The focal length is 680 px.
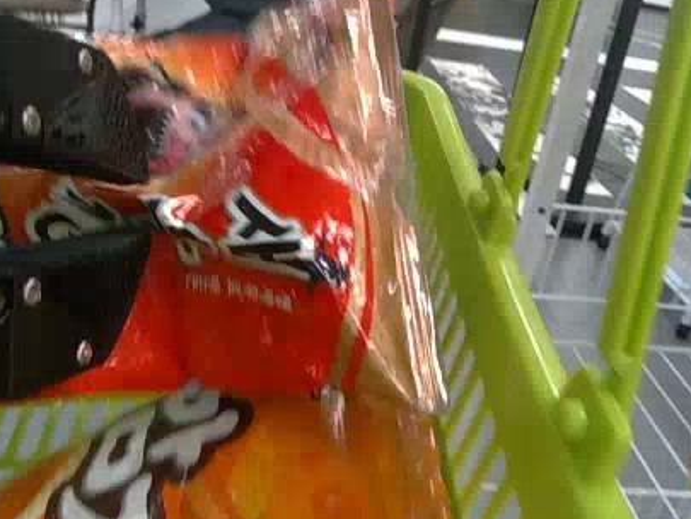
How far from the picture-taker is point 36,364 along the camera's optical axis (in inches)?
5.31

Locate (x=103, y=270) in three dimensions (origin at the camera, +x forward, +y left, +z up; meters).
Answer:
(0.152, 0.053, -0.002)

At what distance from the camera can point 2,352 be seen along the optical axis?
126 mm

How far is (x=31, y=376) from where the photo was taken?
5.24 inches

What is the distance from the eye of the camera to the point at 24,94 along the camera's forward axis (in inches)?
4.95

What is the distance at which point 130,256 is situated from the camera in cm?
16.2

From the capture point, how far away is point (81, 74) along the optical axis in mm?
138

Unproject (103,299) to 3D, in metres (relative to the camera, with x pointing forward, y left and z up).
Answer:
(0.153, 0.054, -0.009)

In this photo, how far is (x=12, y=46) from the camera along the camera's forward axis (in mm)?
121

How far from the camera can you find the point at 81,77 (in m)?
0.14

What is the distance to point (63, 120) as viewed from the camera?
0.449 ft
